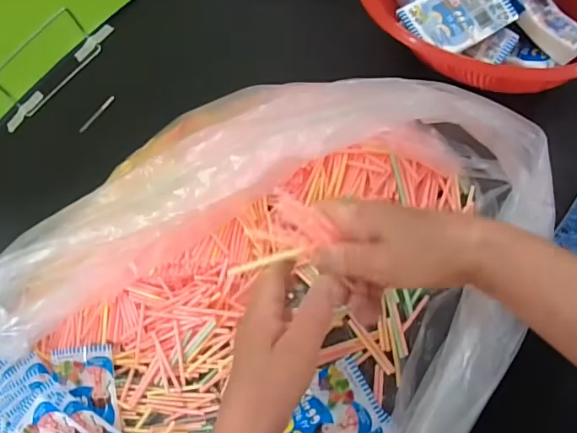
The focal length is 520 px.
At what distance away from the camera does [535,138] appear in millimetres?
338

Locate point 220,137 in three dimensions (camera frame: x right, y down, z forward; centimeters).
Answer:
(-5.4, -6.4, 41.4)

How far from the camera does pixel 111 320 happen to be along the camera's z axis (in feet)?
1.579

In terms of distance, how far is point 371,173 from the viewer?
481 millimetres

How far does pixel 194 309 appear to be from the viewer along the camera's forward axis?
1.508 ft

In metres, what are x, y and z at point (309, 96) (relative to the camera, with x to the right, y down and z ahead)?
(0.016, -0.093, 0.393)

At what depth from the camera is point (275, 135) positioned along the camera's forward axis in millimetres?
398

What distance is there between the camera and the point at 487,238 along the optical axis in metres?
0.299

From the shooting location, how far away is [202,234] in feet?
1.557

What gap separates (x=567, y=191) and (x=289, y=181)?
26.9 cm

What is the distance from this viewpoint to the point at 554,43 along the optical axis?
1.476 feet

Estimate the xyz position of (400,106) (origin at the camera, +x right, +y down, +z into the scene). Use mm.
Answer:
(83, -82, 372)

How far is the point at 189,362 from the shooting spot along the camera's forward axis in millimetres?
455
